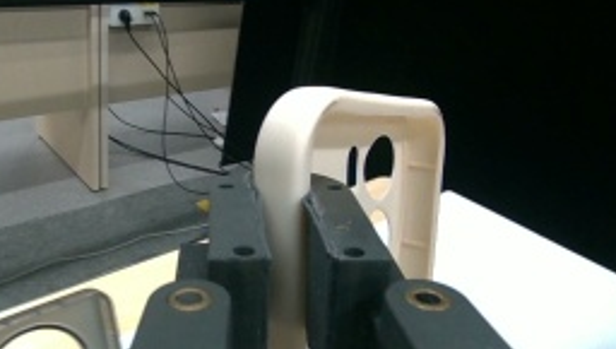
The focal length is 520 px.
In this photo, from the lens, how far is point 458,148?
1.35 m

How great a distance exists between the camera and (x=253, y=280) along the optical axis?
79 millimetres

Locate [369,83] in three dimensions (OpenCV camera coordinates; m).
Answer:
(0.163, -0.252, 1.484)

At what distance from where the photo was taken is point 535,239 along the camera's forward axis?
66.5 cm

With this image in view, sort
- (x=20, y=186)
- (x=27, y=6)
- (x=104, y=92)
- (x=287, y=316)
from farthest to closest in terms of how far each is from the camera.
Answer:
(x=20, y=186) > (x=104, y=92) > (x=27, y=6) > (x=287, y=316)

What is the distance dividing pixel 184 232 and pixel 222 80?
1.992 ft

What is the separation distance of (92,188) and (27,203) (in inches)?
9.07

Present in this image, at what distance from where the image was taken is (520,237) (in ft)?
2.19

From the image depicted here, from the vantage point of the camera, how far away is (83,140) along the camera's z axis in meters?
1.76

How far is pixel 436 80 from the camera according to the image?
1348 millimetres

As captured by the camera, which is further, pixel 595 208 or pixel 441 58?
pixel 441 58

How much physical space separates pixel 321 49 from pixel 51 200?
1.05 metres

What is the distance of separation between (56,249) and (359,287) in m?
1.63

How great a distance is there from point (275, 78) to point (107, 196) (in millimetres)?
750

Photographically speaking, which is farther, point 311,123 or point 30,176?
point 30,176

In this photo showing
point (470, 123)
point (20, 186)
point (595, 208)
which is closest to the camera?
point (595, 208)

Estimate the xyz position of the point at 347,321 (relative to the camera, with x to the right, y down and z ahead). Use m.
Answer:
(0.006, 0.022, 0.081)

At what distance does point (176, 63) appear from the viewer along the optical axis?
1772mm

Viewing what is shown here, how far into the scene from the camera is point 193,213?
1805 mm

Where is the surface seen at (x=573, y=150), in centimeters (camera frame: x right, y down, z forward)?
(54.9, -5.0, 117.8)

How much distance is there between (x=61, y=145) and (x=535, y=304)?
181.8cm

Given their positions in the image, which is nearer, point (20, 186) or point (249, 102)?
point (249, 102)

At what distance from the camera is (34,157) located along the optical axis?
6.403 feet
